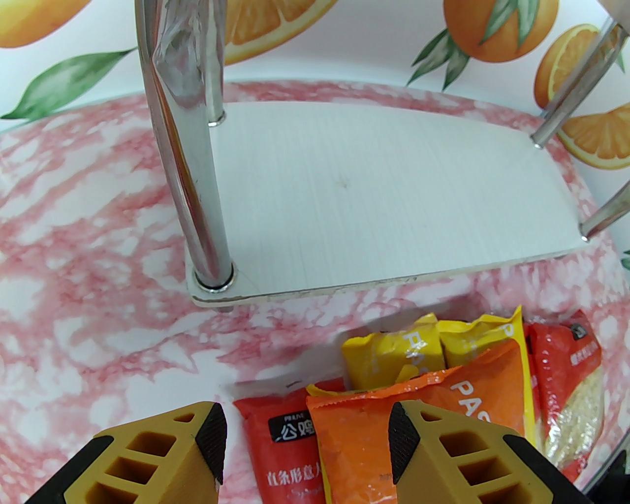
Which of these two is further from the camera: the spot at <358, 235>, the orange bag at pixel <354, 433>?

The spot at <358, 235> is the more distant one.

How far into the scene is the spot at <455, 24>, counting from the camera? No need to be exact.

The depth is 15 inches.

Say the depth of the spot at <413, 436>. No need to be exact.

That's 3 inches.

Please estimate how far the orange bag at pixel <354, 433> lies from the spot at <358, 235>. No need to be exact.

roughly 6 inches

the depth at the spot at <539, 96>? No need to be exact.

21 inches, roughly.

